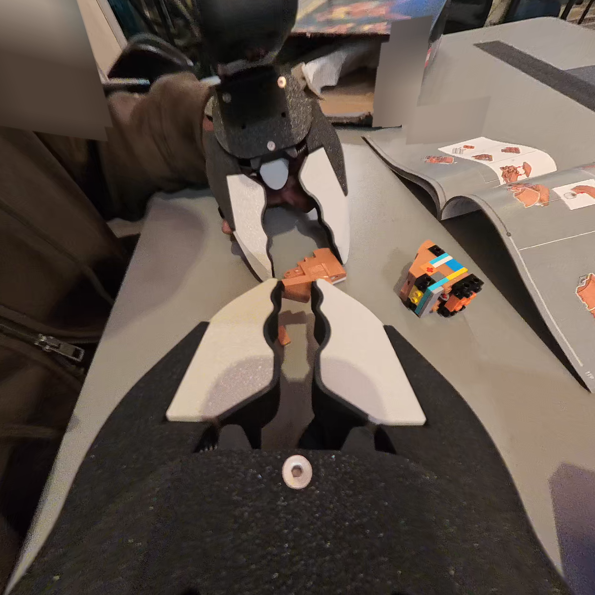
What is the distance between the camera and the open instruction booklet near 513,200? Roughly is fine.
Roughly 19 centimetres
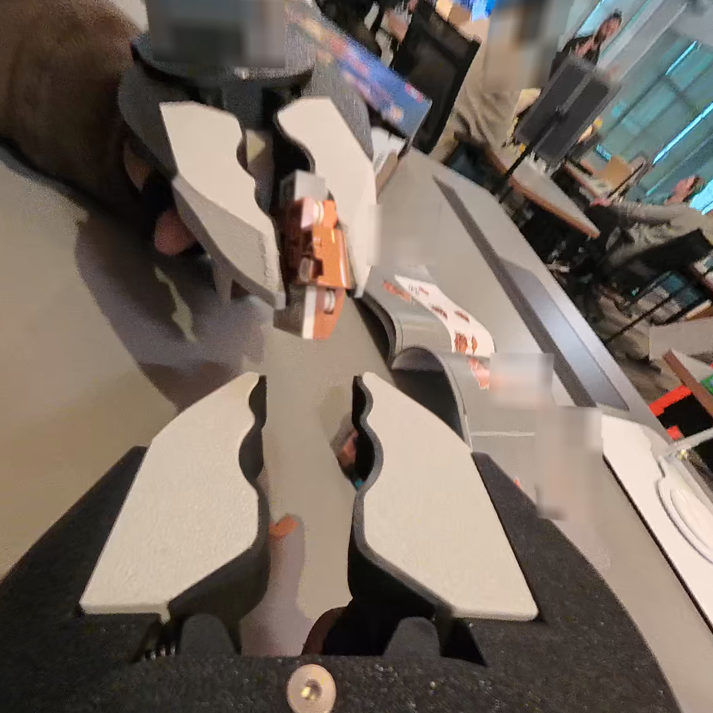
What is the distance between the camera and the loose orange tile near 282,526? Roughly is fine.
Roughly 17 centimetres
